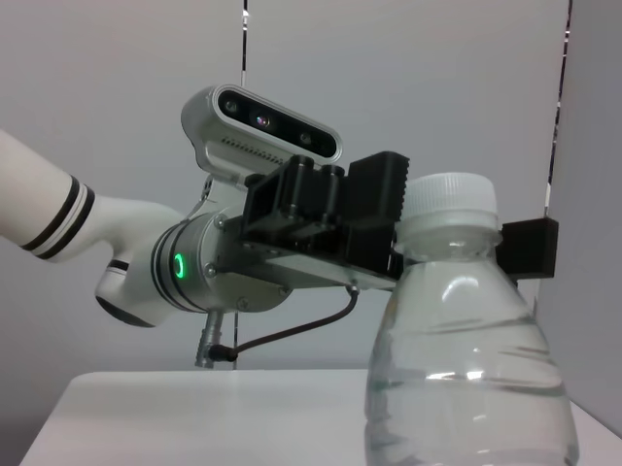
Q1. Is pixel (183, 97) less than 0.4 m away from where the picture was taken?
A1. no

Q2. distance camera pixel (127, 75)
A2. 0.688 m

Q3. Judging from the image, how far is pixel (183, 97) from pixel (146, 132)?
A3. 0.060 m

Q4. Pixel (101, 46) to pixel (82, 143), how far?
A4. 0.113 m

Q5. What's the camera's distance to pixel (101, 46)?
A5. 0.679 m

